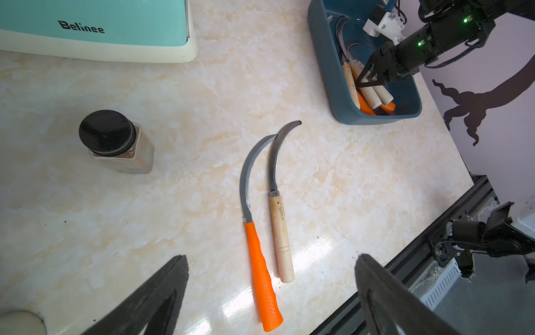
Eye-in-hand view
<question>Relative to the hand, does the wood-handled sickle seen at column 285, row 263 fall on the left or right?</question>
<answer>Right.</answer>
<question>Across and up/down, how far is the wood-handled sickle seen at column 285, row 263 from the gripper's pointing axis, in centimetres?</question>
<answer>2.5 cm to the right, 18.1 cm down.</answer>
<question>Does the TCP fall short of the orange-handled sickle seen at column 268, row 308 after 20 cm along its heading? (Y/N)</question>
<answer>N.</answer>
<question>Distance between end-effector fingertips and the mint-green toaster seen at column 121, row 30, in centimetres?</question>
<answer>Approximately 33.4 cm.</answer>
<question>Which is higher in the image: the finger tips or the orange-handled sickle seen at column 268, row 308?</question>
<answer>The finger tips.</answer>
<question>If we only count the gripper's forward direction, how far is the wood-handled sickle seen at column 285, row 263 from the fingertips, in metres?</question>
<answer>Approximately 0.132 m.</answer>
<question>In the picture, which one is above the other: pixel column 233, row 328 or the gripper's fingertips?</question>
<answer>The gripper's fingertips.</answer>
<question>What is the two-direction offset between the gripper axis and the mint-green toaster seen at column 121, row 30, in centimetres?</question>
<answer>20.1 cm to the left, 12.0 cm up.</answer>
